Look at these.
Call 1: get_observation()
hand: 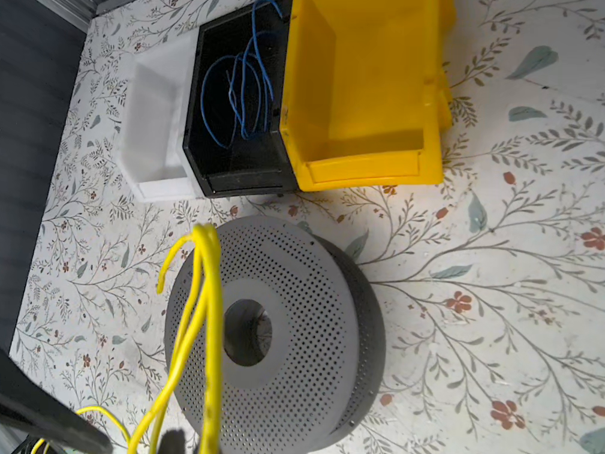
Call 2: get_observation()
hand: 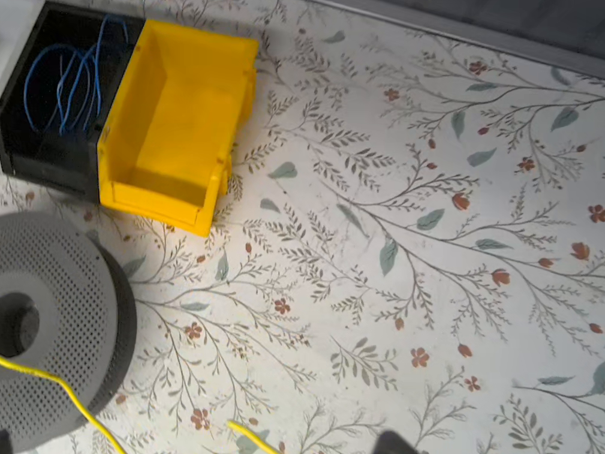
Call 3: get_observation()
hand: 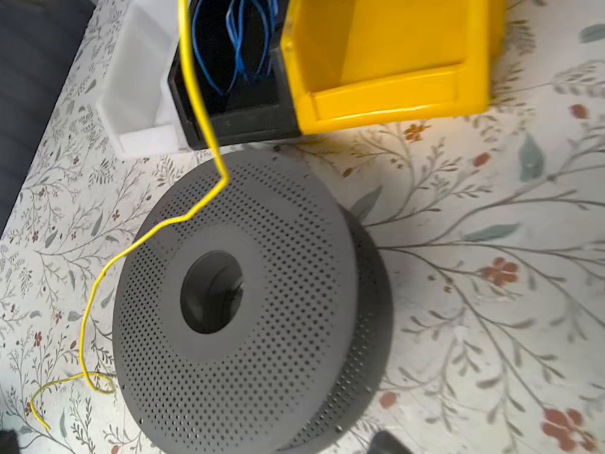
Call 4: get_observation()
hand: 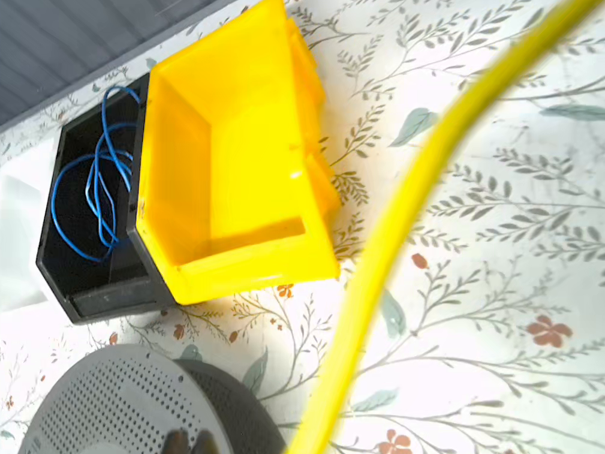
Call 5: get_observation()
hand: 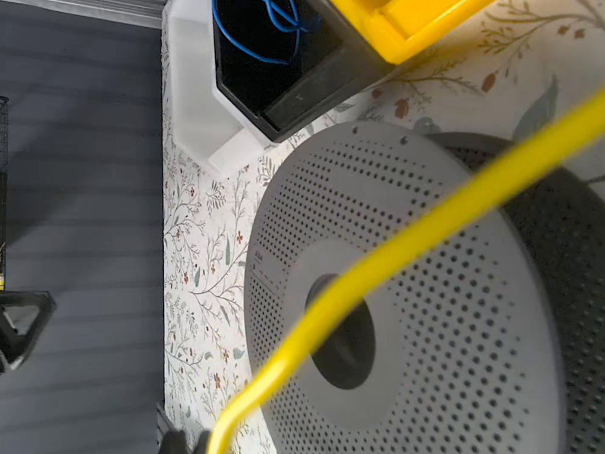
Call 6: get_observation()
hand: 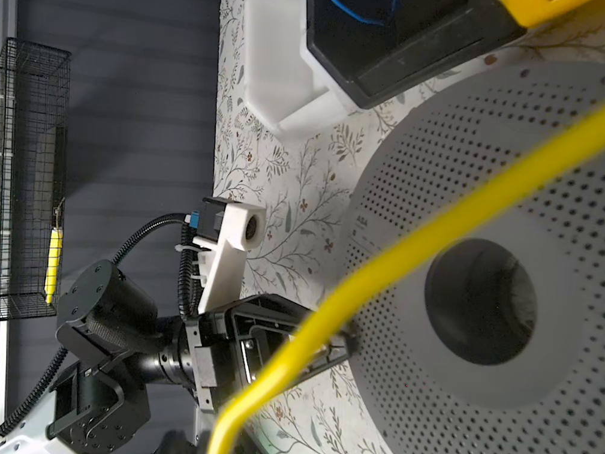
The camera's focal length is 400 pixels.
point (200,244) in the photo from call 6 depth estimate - 314 mm
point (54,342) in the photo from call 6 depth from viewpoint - 641 mm
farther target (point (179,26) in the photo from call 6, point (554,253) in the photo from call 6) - Point (179,26) in the photo from call 6
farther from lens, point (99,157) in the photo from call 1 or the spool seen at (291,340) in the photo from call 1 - Point (99,157) in the photo from call 1
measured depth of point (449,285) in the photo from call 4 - 254 mm
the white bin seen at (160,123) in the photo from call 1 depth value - 536 mm
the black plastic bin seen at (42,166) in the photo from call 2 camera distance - 366 mm
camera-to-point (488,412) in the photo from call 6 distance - 208 mm
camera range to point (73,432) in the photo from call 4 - 236 mm
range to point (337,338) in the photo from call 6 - 281 mm
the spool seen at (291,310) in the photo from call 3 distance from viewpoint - 239 mm
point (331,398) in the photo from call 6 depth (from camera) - 419 mm
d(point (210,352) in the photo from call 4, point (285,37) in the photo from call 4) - 212 mm
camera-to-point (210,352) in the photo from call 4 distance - 295 mm
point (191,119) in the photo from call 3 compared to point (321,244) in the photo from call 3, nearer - Point (321,244) in the photo from call 3
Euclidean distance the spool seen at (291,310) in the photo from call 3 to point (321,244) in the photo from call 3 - 39 mm
